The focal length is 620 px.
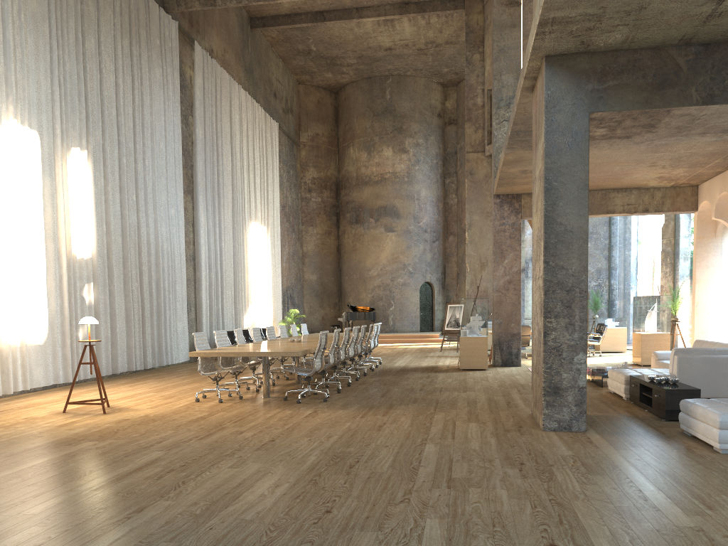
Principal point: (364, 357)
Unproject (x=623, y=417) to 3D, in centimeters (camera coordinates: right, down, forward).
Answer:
(306, 71, 735)

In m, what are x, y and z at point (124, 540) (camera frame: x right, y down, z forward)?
(-1.37, 1.05, 3.58)

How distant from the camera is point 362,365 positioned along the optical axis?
48.8 feet

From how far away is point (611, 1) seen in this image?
5.24 meters

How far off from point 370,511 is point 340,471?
1.05 metres

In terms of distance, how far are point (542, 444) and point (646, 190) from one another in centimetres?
972

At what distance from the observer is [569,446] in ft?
19.3

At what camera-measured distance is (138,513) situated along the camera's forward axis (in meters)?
4.07

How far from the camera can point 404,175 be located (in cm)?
2755

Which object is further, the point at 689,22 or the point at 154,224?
the point at 154,224

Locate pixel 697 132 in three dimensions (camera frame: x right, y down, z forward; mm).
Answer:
(3780, -2552, 7090)

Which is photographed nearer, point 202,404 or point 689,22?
point 689,22

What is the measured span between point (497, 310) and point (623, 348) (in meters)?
5.94

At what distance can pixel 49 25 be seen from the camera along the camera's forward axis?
36.1 ft

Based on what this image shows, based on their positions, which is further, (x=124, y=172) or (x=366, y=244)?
(x=366, y=244)

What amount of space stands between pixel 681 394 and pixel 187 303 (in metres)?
12.9

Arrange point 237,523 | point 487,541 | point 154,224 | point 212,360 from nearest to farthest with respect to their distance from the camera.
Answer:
point 487,541
point 237,523
point 212,360
point 154,224

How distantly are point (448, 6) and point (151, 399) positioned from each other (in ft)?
57.8

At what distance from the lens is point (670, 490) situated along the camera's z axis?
14.4 feet

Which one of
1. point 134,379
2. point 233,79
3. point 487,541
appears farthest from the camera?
point 233,79

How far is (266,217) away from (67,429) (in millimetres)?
16969

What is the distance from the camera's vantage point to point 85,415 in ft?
26.7

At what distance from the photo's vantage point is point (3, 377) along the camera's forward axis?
9.86m
